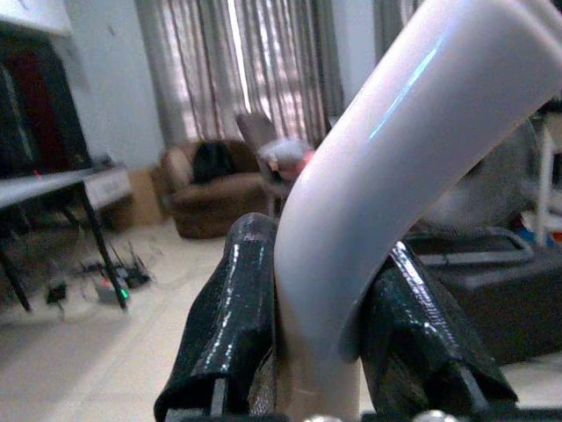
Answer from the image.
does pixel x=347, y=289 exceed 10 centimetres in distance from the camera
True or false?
false
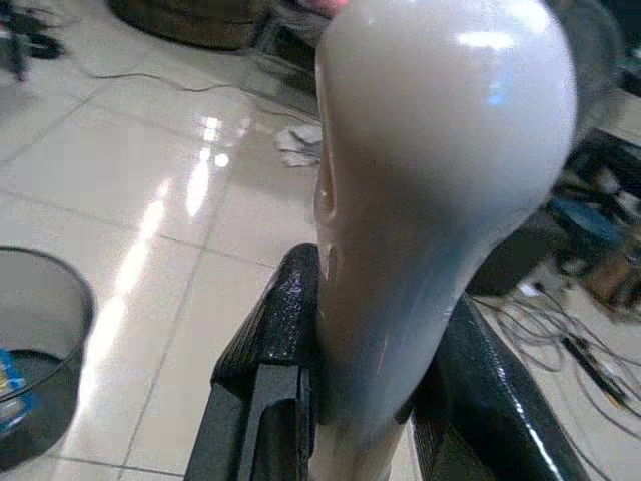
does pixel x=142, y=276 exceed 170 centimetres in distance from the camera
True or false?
false
